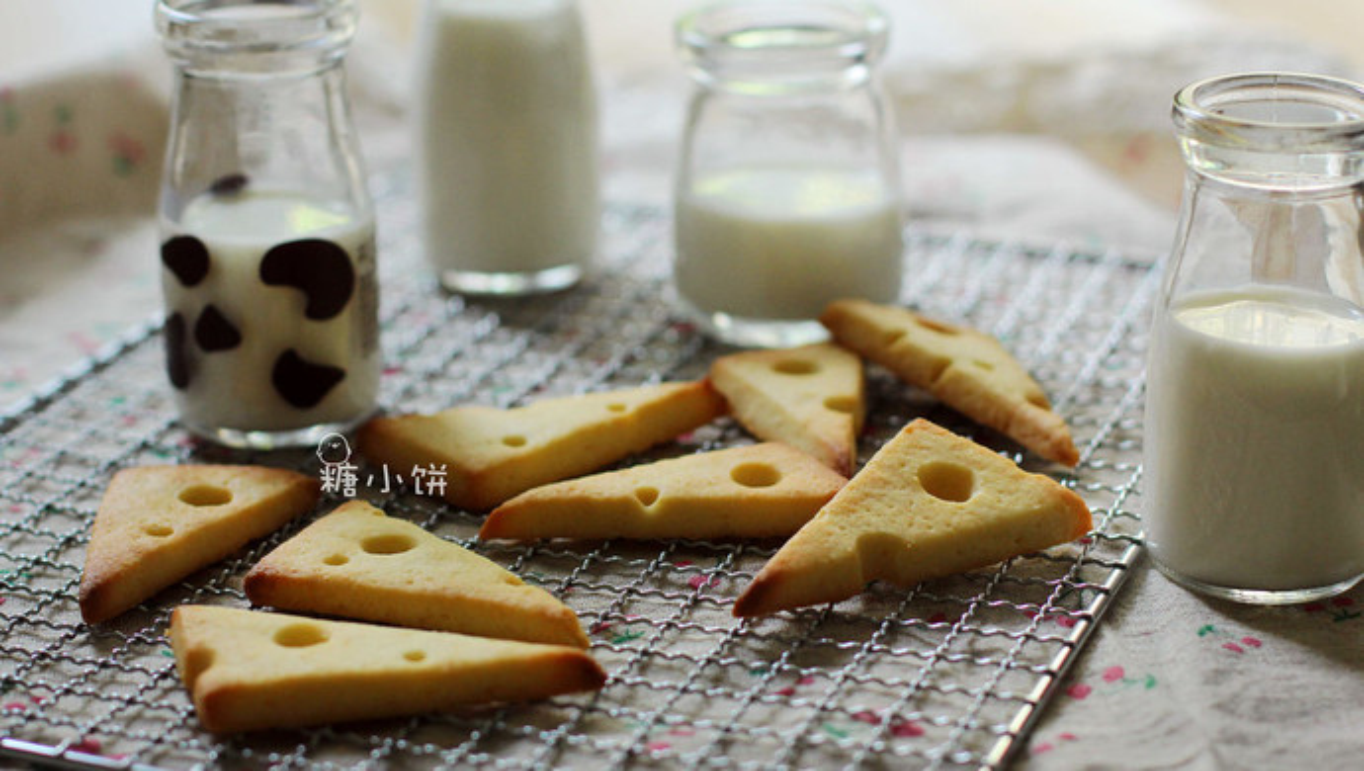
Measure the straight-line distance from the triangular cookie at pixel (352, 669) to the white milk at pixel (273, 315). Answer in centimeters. About 13.9 cm
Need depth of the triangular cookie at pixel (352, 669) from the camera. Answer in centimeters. About 49.2 cm
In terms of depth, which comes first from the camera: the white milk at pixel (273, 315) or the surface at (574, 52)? The white milk at pixel (273, 315)
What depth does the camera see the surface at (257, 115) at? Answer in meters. About 0.610 m
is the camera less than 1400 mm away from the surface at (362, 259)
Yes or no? Yes
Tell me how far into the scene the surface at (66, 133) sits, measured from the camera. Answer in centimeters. About 78.3 cm
